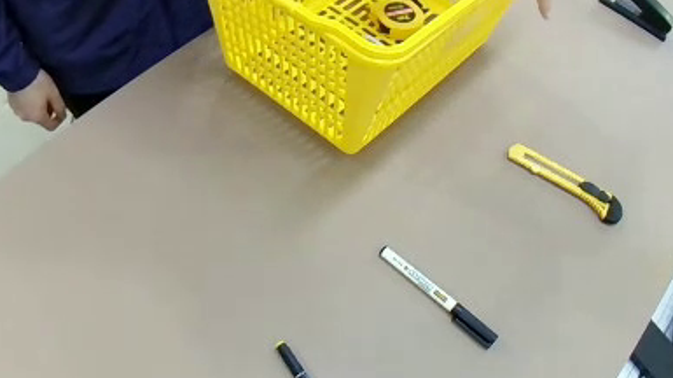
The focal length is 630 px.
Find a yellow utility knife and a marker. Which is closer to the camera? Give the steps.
Yellow utility knife: at (605, 205), depth: about 64.5 cm
Marker: at (465, 319), depth: about 57.3 cm
Comparison: 57.3 < 64.5
Closer to the camera: marker
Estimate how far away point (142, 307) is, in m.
0.56
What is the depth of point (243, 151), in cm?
64.2
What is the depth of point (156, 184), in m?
0.62
